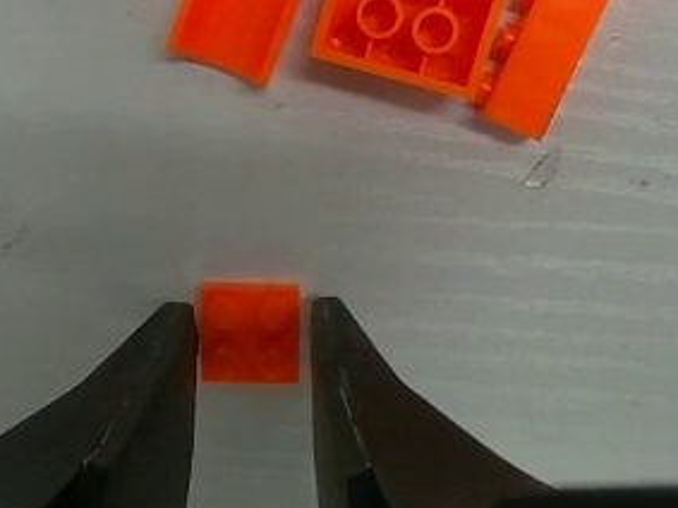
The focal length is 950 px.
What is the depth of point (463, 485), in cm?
7.6
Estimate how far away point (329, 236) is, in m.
0.151
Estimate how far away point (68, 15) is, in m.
0.147
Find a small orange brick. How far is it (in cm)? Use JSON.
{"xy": [252, 331], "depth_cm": 15.2}
